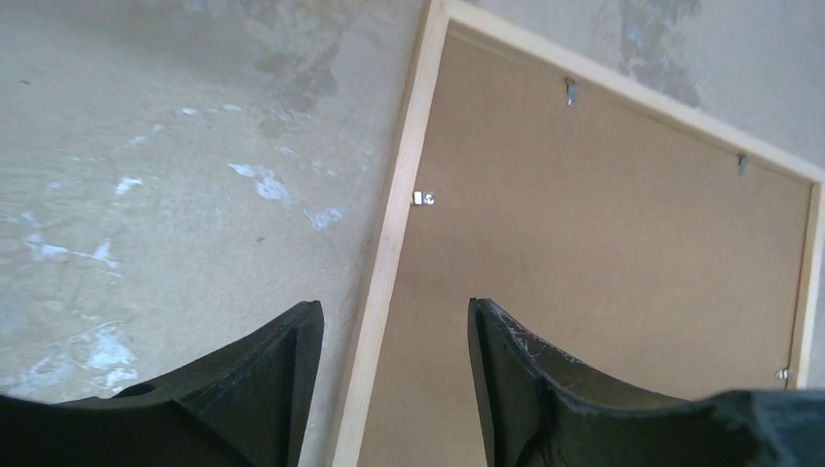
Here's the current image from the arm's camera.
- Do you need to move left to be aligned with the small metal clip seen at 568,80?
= no
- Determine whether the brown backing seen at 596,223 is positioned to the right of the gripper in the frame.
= yes
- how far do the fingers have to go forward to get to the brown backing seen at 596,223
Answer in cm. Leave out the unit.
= 14.9
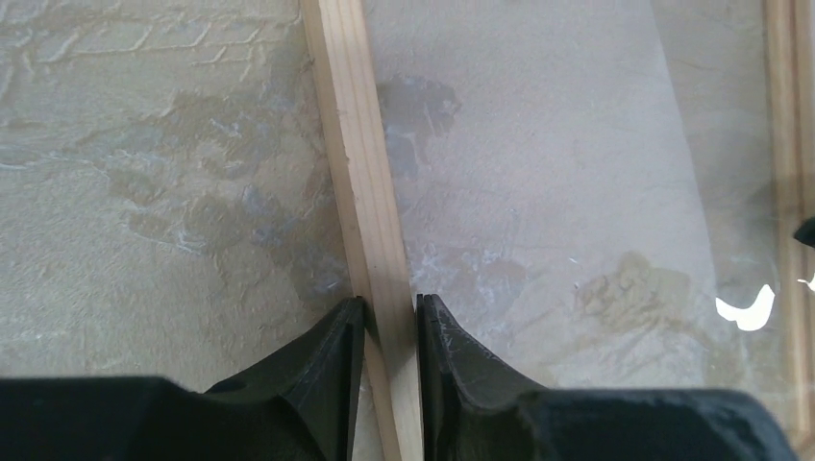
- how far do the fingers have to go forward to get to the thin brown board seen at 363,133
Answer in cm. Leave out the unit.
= 3.6
